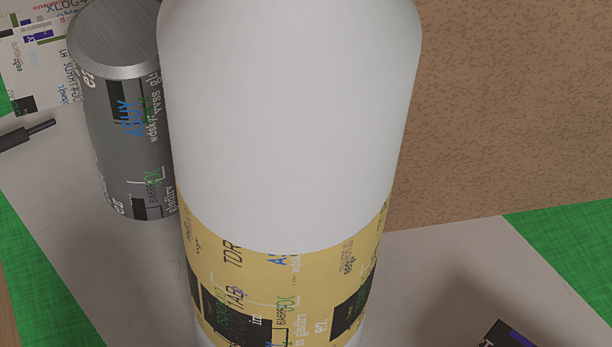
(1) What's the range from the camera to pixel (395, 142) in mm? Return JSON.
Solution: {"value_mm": 342}
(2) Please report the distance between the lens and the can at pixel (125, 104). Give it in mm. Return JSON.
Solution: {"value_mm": 455}
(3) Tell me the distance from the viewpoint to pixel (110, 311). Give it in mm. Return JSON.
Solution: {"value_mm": 519}
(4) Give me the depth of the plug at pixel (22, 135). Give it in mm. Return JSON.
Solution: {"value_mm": 569}
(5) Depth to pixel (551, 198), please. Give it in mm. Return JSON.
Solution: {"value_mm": 556}
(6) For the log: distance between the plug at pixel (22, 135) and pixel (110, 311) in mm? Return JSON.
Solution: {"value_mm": 123}
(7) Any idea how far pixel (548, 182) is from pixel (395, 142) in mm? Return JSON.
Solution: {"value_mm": 223}
